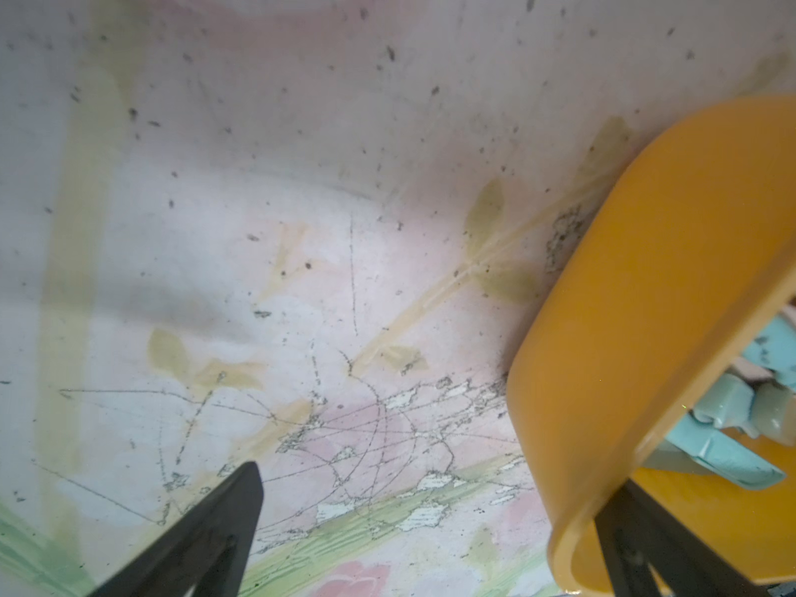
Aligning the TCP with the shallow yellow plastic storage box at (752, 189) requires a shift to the right.
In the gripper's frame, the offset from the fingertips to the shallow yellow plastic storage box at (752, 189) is 6.7 cm right, 7.4 cm up and 0.8 cm forward.
